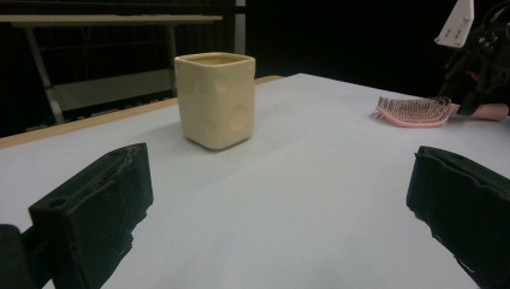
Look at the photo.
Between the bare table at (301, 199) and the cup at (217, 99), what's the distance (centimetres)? Around 14.5 centimetres.
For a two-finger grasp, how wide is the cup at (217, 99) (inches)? Around 3.8 inches.
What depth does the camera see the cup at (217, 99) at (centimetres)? Around 30.1 centimetres.
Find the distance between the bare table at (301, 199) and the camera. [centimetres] Around 25.9 centimetres.
